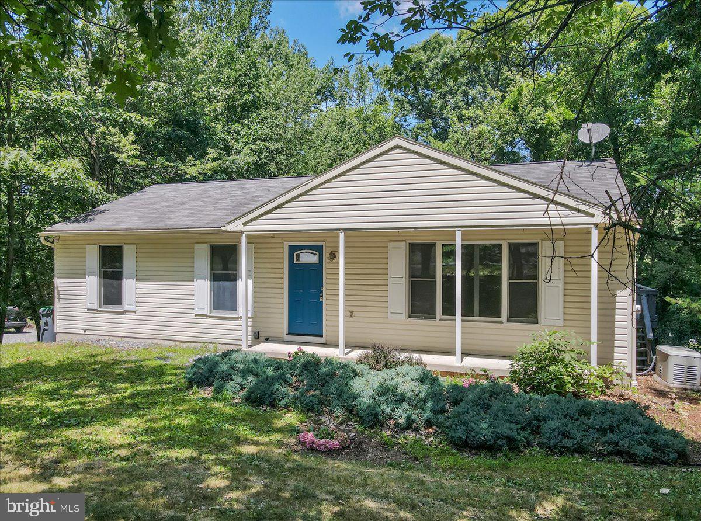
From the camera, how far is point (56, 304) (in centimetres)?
1165

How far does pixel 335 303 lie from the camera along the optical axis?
9773mm

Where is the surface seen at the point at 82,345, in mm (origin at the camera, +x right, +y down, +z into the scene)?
(-6429, 2040, 10445)

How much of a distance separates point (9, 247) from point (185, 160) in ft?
25.1

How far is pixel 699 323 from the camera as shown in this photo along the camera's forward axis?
35.4ft

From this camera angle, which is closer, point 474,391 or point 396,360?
point 474,391

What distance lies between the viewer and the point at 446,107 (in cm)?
2512

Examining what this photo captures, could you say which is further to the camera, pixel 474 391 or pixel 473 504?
pixel 474 391

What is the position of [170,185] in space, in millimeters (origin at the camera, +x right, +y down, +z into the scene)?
(-5743, -2392, 13867)

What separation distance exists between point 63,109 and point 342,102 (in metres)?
18.4

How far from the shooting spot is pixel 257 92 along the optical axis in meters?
23.7

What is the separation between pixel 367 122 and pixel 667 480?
22.4m

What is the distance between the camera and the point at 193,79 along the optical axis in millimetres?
18875

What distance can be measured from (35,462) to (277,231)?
5.56 metres

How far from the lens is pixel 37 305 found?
17.8 metres

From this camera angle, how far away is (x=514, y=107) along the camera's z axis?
2027 cm

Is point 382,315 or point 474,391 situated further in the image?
point 382,315

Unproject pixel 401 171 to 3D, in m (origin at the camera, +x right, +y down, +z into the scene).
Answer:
(0.94, -1.66, 8.12)

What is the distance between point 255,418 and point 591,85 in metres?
5.22

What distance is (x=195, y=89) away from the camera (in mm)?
19281

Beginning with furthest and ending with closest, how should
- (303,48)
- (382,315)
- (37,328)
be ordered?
(303,48) → (37,328) → (382,315)

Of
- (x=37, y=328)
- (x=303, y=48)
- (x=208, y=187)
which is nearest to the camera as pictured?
(x=208, y=187)

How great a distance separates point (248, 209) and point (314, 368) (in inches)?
198
